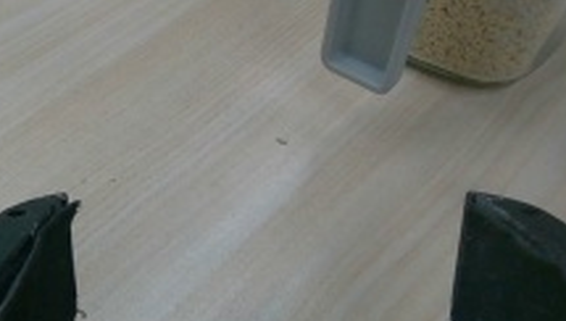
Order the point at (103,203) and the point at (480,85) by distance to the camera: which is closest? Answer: The point at (103,203)
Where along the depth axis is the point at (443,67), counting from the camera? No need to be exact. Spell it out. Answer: Nineteen centimetres
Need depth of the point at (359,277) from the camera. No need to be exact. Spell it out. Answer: Fifteen centimetres
